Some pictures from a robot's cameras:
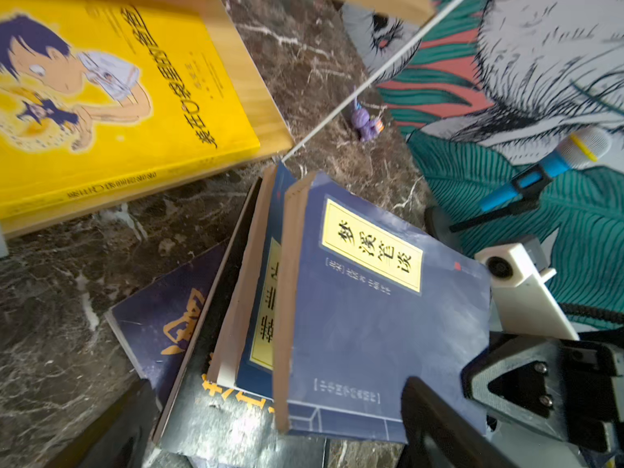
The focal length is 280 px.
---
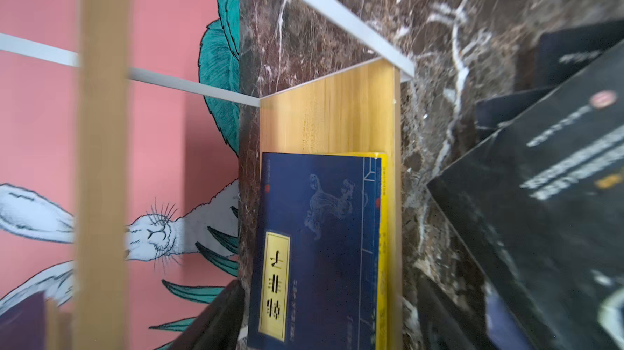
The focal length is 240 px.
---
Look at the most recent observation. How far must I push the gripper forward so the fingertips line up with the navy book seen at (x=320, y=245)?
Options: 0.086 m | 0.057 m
0.086 m
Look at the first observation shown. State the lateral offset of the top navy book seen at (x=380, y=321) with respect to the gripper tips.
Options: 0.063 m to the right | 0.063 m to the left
0.063 m to the right
